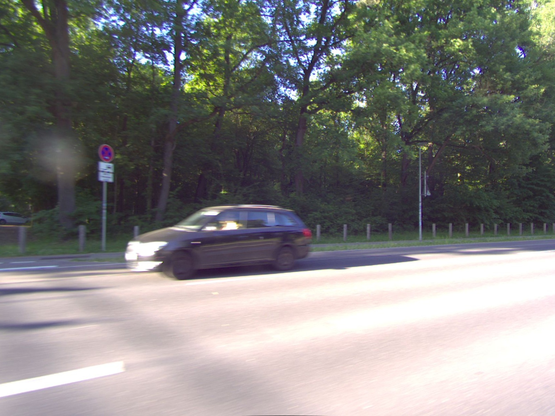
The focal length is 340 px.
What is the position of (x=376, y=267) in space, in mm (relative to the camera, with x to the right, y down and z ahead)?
(2438, 1411, 8289)

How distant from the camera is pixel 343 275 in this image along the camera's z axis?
7472 mm

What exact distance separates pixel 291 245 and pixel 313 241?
665mm

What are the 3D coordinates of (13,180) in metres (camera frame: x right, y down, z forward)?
(-15.54, -1.53, 20.61)

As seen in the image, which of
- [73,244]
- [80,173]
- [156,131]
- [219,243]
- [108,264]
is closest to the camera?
[219,243]

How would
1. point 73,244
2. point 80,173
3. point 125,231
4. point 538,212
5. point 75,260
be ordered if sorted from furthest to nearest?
1. point 538,212
2. point 80,173
3. point 125,231
4. point 73,244
5. point 75,260

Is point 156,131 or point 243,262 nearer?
point 243,262

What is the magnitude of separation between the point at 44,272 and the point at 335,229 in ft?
21.8

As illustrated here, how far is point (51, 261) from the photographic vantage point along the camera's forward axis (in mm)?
8974

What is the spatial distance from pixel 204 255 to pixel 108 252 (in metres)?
5.71

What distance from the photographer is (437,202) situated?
26.1 metres

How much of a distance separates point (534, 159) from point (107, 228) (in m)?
39.2

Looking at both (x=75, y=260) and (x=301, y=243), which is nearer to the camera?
(x=301, y=243)

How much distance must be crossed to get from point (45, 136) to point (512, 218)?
105 ft

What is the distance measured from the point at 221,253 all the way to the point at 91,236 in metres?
10.3

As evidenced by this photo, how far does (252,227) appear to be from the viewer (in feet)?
25.4

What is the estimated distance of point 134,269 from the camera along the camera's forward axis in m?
7.64

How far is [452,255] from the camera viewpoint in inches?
420

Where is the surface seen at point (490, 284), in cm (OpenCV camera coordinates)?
(433, 149, 681)

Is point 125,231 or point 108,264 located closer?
point 108,264

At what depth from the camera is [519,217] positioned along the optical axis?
28288 millimetres

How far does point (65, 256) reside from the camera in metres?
10.2

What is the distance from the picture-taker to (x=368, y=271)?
25.7ft
